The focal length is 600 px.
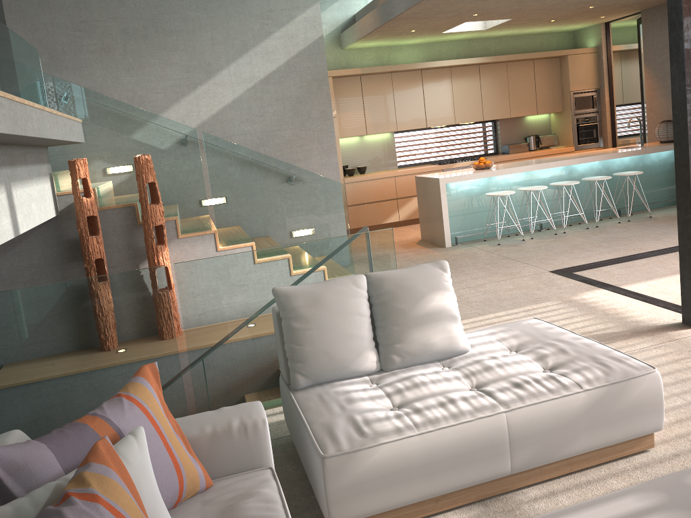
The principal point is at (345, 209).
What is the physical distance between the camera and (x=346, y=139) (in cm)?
991

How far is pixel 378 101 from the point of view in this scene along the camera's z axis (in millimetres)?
9596

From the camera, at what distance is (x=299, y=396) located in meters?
2.82

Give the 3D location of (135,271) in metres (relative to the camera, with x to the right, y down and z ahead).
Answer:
(-1.17, 0.35, 3.33)

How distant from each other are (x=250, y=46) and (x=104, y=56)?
1.56m

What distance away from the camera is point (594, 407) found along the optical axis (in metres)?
2.56

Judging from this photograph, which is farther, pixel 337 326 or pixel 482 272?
pixel 482 272

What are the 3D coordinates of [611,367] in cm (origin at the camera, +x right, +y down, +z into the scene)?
(120, 72, 269)

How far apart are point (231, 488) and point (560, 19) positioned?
8.99 metres

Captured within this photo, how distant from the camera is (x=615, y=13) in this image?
9322 mm

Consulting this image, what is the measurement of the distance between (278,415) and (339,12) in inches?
299

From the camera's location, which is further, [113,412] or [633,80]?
[633,80]

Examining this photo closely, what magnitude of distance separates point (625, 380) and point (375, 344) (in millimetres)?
1185

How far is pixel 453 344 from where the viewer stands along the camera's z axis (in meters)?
3.05

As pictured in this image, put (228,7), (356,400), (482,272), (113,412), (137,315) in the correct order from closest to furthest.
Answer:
(113,412)
(356,400)
(137,315)
(482,272)
(228,7)

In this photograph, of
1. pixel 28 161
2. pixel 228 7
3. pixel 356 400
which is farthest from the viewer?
pixel 228 7

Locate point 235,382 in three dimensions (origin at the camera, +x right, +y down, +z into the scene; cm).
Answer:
(-65, 103, 354)

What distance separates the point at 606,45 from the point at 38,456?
10700mm

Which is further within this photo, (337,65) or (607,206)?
(337,65)

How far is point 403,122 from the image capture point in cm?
974

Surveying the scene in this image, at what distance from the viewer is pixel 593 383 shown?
2594 millimetres

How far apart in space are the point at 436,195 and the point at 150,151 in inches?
149

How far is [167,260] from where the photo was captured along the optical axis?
5173 mm
